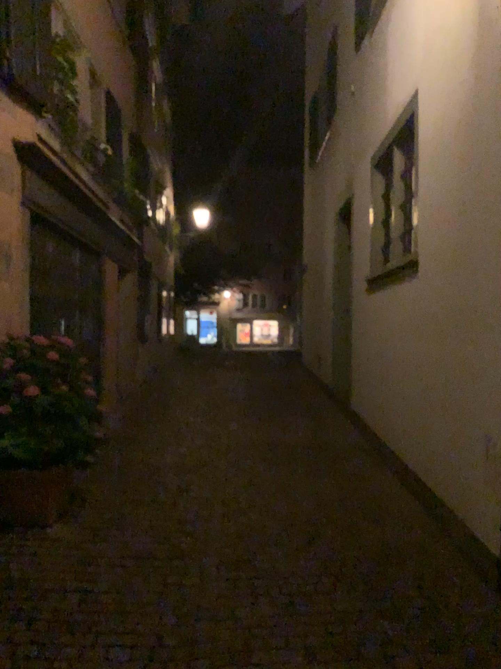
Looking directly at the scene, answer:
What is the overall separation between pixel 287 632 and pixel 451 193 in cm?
273

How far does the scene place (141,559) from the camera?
3346 millimetres

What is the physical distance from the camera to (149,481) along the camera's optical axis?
475 centimetres

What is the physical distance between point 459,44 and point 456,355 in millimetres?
1894

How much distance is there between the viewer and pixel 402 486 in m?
4.46

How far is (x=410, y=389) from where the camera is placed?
4.52 metres

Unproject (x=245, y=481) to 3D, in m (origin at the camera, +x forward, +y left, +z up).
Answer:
(4.78, 0.04, -1.30)

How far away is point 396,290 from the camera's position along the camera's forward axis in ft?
16.4

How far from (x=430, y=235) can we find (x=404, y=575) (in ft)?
7.40

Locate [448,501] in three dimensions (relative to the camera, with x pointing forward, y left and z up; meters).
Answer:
(3.63, -1.28, -1.12)

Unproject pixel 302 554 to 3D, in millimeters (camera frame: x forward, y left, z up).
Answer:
(3404, -322, -1369)

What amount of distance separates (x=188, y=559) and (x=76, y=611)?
29.7 inches

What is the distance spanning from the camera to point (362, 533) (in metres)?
3.66

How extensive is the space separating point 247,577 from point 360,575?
622 millimetres

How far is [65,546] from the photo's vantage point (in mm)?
3473

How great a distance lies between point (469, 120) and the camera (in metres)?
3.31

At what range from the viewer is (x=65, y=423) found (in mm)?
3926
